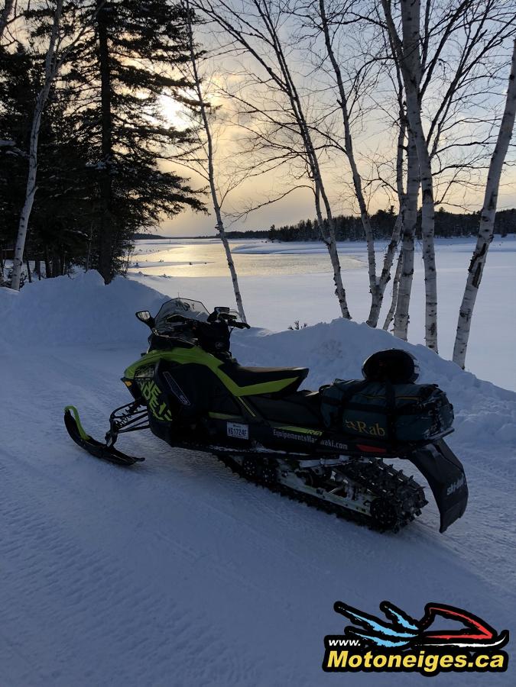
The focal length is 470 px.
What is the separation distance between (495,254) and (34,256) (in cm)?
3828

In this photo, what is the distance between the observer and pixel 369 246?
31.4 ft

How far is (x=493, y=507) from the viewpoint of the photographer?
10.1 ft

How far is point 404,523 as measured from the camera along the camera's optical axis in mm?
2734

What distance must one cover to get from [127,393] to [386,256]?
573 centimetres

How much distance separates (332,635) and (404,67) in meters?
6.15

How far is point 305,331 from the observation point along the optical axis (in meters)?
6.90

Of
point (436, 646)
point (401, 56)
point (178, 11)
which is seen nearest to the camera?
point (436, 646)

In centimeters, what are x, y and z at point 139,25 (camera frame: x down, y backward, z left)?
(-853, -1258, 318)

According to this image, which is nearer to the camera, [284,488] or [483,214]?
[284,488]

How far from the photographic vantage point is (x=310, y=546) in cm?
264

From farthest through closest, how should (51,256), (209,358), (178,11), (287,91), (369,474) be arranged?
(51,256), (178,11), (287,91), (209,358), (369,474)

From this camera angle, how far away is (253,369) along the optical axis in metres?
3.30

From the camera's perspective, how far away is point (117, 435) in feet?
12.3

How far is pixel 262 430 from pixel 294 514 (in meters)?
0.56

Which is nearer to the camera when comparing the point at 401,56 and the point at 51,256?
the point at 401,56

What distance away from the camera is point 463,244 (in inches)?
2394

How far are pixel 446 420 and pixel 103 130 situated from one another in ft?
44.2

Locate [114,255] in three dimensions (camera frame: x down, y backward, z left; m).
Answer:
(-5.84, -31.03, 9.50)

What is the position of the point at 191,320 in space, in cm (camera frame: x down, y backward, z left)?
(-17, -352, 50)

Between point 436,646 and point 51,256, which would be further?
point 51,256

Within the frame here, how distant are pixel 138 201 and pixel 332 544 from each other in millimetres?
12766

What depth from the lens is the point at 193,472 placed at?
352cm
